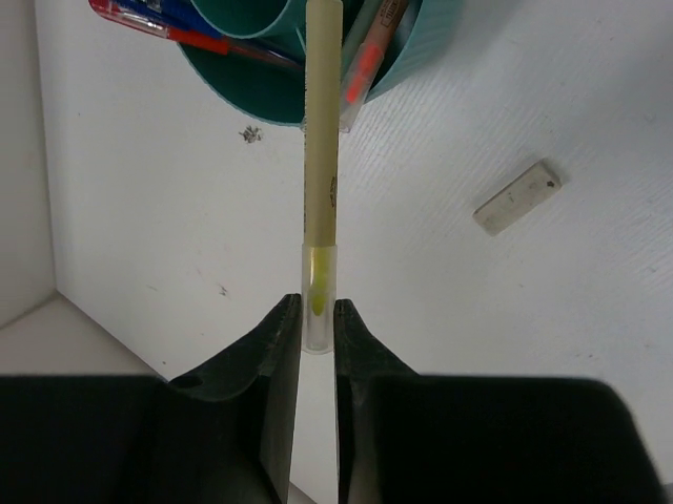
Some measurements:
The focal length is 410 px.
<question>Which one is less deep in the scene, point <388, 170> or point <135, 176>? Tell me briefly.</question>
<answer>Checking point <388, 170> against point <135, 176>, the one with less depth is point <388, 170>.</answer>
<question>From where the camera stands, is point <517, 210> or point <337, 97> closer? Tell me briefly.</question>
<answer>Of point <337, 97> and point <517, 210>, the one nearer the lens is point <337, 97>.</answer>
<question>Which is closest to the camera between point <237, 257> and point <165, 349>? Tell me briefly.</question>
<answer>Weighing point <237, 257> against point <165, 349> for camera distance, the nearer is point <237, 257>.</answer>
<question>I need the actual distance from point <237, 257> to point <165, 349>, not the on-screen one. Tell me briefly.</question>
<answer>Point <237, 257> and point <165, 349> are 27.0 centimetres apart.</answer>
